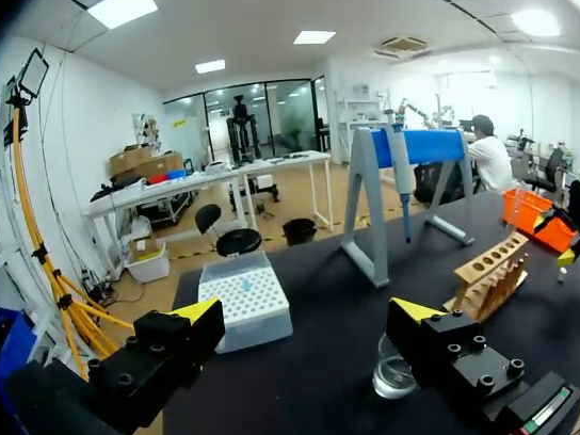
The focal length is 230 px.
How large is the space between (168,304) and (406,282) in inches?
64.66

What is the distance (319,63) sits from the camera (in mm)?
4439

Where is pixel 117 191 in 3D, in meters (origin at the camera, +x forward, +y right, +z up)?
(1.519, -1.480, 0.224)

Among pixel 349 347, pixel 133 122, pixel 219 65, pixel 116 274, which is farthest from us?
pixel 219 65

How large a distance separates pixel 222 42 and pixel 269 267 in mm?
3834

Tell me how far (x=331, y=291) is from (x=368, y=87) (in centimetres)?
510.3

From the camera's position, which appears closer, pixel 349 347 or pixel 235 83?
pixel 349 347

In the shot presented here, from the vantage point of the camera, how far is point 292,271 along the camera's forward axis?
18.03 inches

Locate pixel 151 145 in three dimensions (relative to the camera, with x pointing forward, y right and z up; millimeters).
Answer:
(3794, -2804, 1442)

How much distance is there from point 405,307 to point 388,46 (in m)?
4.814

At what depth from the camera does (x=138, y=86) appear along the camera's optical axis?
10.224 feet

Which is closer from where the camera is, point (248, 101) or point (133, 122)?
point (133, 122)

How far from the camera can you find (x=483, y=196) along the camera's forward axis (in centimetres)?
65.8

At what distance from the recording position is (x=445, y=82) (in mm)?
4361

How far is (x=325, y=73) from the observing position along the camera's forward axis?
4.349 meters

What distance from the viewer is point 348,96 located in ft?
14.092

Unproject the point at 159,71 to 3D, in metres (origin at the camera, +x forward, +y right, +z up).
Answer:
(3.095, -2.522, 2.735)

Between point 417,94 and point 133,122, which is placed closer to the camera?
point 133,122

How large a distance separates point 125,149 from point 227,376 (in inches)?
140.80

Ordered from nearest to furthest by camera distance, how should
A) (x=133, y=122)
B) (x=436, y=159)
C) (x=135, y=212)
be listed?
(x=436, y=159)
(x=135, y=212)
(x=133, y=122)

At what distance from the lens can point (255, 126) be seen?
304.4 cm

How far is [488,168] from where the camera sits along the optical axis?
135.0cm

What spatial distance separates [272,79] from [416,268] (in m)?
5.951
